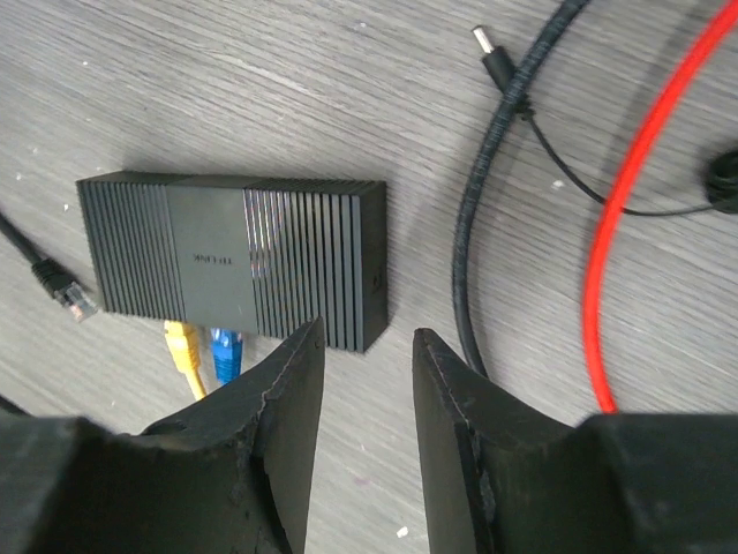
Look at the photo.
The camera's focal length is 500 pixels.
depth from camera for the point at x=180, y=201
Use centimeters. 20.9 cm.
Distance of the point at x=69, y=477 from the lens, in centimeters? 3.3 cm.
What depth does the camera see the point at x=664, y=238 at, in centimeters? 17.3 cm.
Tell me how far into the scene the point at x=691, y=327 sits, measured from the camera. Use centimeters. 17.9 cm.
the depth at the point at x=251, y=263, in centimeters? 20.7 cm.
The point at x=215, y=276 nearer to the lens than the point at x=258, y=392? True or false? False.
